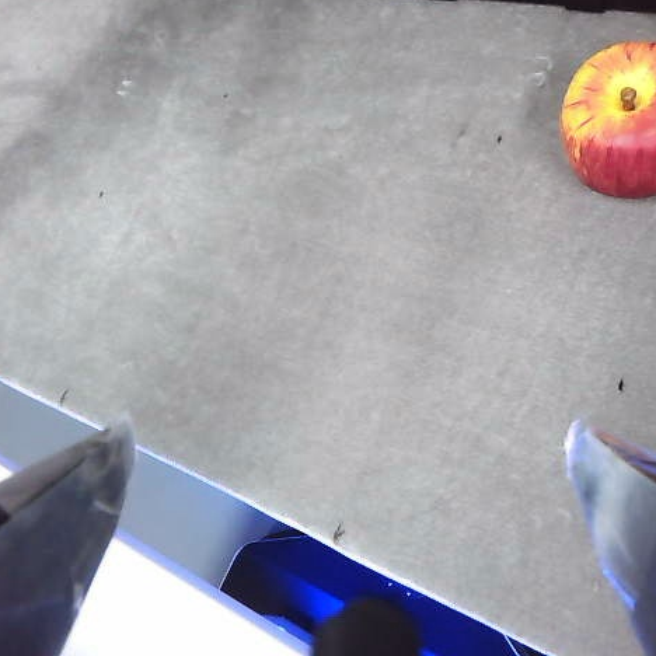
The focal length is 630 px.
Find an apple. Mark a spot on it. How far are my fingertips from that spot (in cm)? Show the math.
Where the fingertips would meet: pixel (355, 439), depth ≈ 13.4 cm
Apple: pixel (635, 117), depth ≈ 29.3 cm
Ahead = object depth − fingertip depth = 29.3 − 13.4 = 15.9 cm
Right of the fingertips ≈ 12.9 cm
Down from the fingertips ≈ -11.9 cm
Straight-line distance = √(ahead² + right² + down²) = √(15.9² + 12.9² + (-11.9)²) = 23.7 cm
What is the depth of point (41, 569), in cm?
9.7
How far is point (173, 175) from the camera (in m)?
0.464
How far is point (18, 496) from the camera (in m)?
0.095
